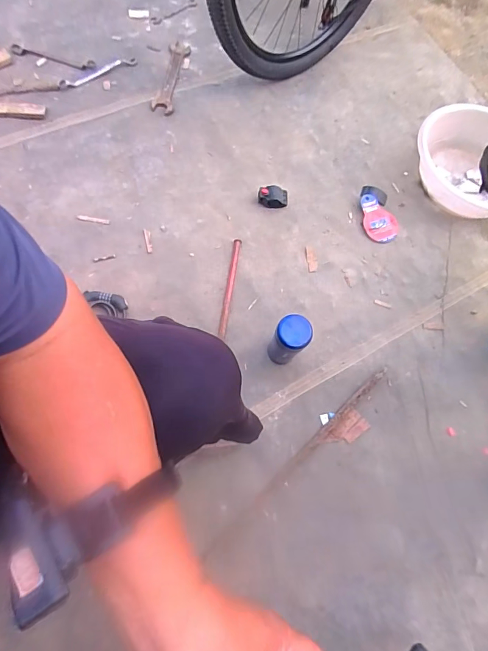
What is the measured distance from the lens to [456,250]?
965mm

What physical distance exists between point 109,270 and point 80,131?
1.270ft

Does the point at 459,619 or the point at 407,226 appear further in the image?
the point at 407,226

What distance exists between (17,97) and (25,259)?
3.238 feet

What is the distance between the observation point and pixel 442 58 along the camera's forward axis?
1159 millimetres

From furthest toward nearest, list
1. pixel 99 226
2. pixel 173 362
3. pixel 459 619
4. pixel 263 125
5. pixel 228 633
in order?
pixel 263 125
pixel 99 226
pixel 459 619
pixel 173 362
pixel 228 633

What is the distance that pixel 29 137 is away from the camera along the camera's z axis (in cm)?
94.1

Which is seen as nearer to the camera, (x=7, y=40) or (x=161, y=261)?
(x=161, y=261)

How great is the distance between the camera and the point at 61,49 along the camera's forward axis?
1031 millimetres

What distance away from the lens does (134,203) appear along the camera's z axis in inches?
36.12

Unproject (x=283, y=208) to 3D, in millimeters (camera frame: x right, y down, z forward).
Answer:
(96, -284, 948)

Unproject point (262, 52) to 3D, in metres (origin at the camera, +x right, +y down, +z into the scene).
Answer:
(0.049, -0.707, 0.998)

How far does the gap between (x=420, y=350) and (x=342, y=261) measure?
0.27 meters

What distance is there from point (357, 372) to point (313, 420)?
0.14m

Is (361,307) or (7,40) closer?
(361,307)

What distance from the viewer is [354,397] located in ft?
2.67

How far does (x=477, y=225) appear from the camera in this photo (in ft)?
3.27

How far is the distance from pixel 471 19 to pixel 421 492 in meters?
1.45

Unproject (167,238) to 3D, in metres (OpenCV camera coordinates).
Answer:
(-0.176, -0.201, 0.898)

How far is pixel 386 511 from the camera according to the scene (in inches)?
30.31

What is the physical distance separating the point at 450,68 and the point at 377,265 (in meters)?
0.70

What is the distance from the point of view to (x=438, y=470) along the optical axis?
2.603 ft

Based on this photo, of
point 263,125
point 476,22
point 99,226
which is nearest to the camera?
point 99,226
